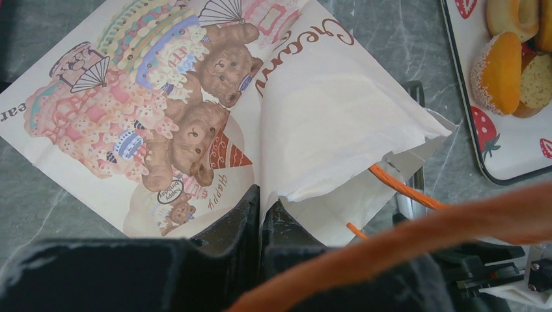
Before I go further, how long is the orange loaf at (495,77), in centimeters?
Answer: 10.8 centimeters.
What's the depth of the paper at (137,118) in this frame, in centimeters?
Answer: 27.6 centimeters.
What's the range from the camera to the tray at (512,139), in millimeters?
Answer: 437 millimeters.
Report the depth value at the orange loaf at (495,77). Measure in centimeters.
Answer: 37.9 centimeters.
